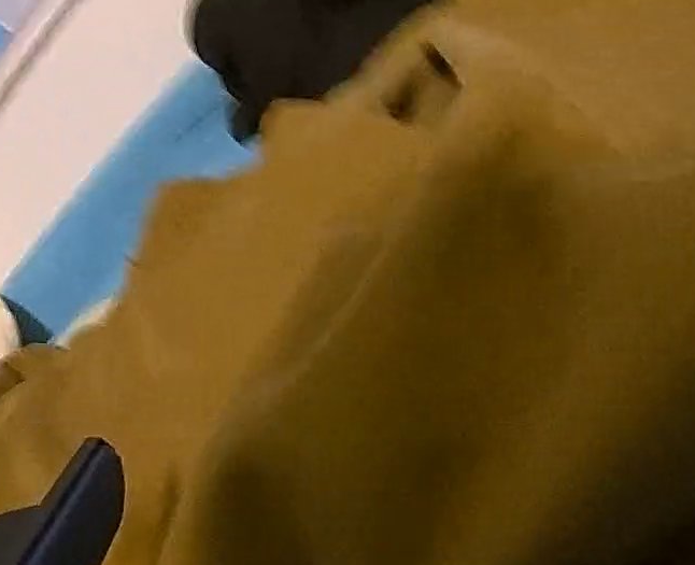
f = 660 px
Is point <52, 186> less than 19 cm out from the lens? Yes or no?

no

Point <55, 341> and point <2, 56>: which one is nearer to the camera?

point <2, 56>

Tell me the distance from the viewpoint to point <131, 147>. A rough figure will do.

39 cm

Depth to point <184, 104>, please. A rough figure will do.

37 cm

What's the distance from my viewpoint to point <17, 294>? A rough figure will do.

45 cm

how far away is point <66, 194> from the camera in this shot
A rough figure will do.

41 cm

